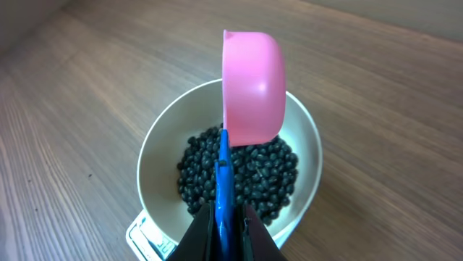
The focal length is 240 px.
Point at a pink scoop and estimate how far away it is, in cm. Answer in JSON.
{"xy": [253, 62], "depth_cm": 12.9}
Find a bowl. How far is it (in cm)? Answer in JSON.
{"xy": [192, 114], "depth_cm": 26.9}
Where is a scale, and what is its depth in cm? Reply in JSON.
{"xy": [152, 246], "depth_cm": 27.2}
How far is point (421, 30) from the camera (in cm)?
33.4
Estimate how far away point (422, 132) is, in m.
0.270
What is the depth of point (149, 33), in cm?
50.4
